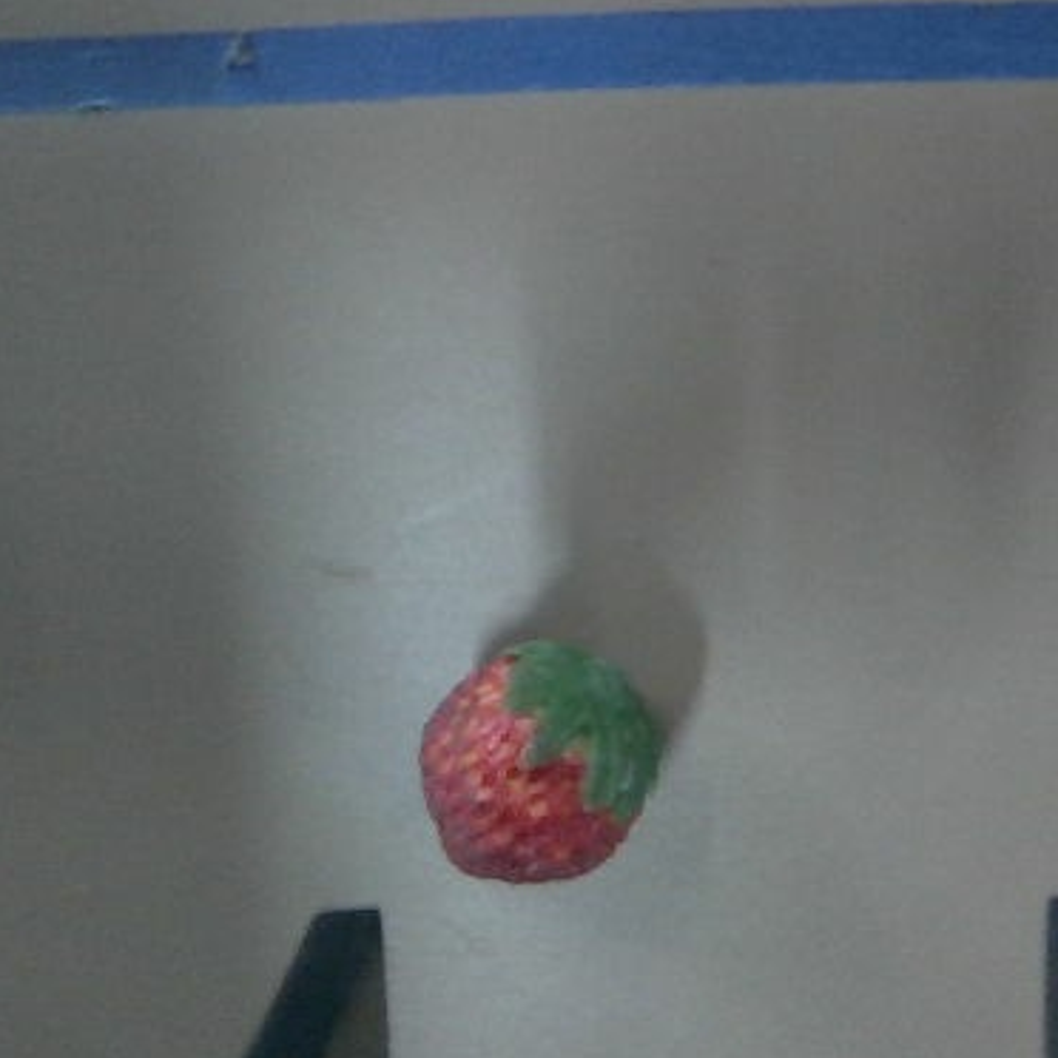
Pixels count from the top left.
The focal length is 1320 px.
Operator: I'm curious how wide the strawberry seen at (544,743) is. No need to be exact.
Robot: 32 mm
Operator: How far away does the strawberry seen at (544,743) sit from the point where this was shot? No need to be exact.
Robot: 172 mm
